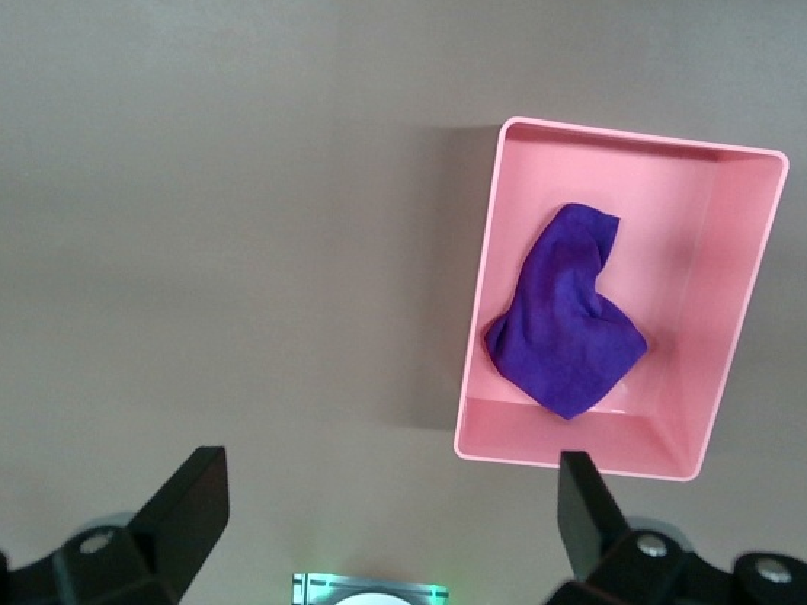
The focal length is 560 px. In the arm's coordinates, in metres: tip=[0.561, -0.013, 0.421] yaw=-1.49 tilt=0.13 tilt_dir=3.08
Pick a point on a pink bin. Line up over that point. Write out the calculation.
Pink bin: pixel (733, 300)
Going straight down, the gripper lands at: (429, 214)
Error right in the image ≈ 0.276 m
Error up in the image ≈ -0.065 m
Image right, in the arm's axes = (cos(yaw), sin(yaw)) = (cos(-1.49), sin(-1.49)) = (0.081, -0.997)
Image up, in the arm's axes = (-sin(yaw), cos(yaw)) = (0.997, 0.081)
Move = error right * image right + error up * image up = 0.276 * (0.081, -0.997) + (-0.065) * (0.997, 0.081) = (-0.042, -0.280) m
Goal = tip + move = (0.561, -0.013) + (-0.042, -0.280) = (0.519, -0.293) m
Length of the move = sqrt((-0.042)^2 + (-0.280)^2) = 0.283 m
Lined up before moving (within 0.02 m)? 0.283 >= 0.02, so no
